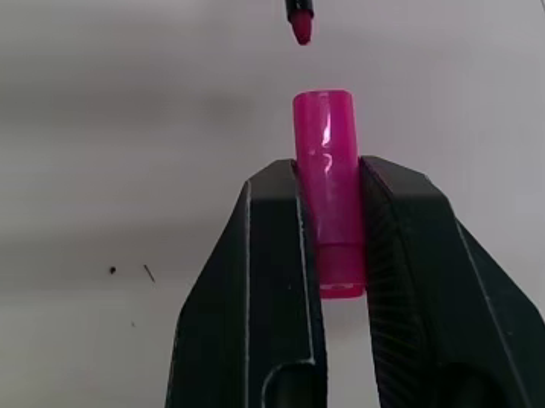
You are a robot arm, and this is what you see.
How far does the bright pink cap at (325, 168) lie from the point of view of this shot?
Options: 294 millimetres | 168 millimetres | 95 millimetres
=> 95 millimetres
Along the viewing direction, how far away is the spot at (478, 253)?
Options: 71 millimetres | 50 millimetres
=> 71 millimetres
The spot at (309, 3) is how far from the camera?
Options: 240 millimetres | 45 millimetres | 138 millimetres | 79 millimetres
=> 138 millimetres
